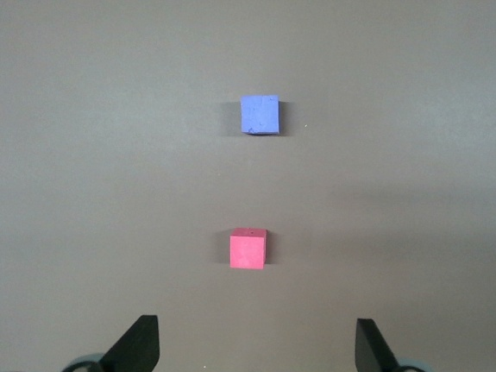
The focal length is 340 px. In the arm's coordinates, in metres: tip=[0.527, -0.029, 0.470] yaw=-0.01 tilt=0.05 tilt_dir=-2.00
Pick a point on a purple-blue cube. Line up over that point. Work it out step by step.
Purple-blue cube: at (260, 108)
Spot straight below the gripper: (279, 209)
Error right in the image: about -0.025 m
Error up in the image: about 0.176 m
Image right, in the arm's axes = (cos(yaw), sin(yaw)) = (cos(-0.01), sin(-0.01)) = (1.000, -0.010)
Image up, in the arm's axes = (-sin(yaw), cos(yaw)) = (0.010, 1.000)
Move = error right * image right + error up * image up = -0.025 * (1.000, -0.010) + 0.176 * (0.010, 1.000) = (-0.023, 0.176) m
Goal = tip + move = (0.527, -0.029) + (-0.023, 0.176) = (0.504, 0.147) m
Distance to move = sqrt((-0.023)^2 + 0.176^2) = 0.177 m
Lined up before moving (within 0.02 m)? 0.177 >= 0.02, so no
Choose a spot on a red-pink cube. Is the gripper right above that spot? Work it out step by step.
Red-pink cube: at (248, 242)
Spot straight below the gripper: (279, 209)
Error right in the image: about -0.054 m
Error up in the image: about -0.051 m
Image right, in the arm's axes = (cos(yaw), sin(yaw)) = (cos(-0.01), sin(-0.01)) = (1.000, -0.010)
Image up, in the arm's axes = (-sin(yaw), cos(yaw)) = (0.010, 1.000)
Move = error right * image right + error up * image up = -0.054 * (1.000, -0.010) + (-0.051) * (0.010, 1.000) = (-0.055, -0.050) m
Goal = tip + move = (0.527, -0.029) + (-0.055, -0.050) = (0.472, -0.079) m
Distance to move = sqrt((-0.055)^2 + (-0.050)^2) = 0.074 m
Lined up (within 0.02 m)? 0.074 >= 0.02, so no
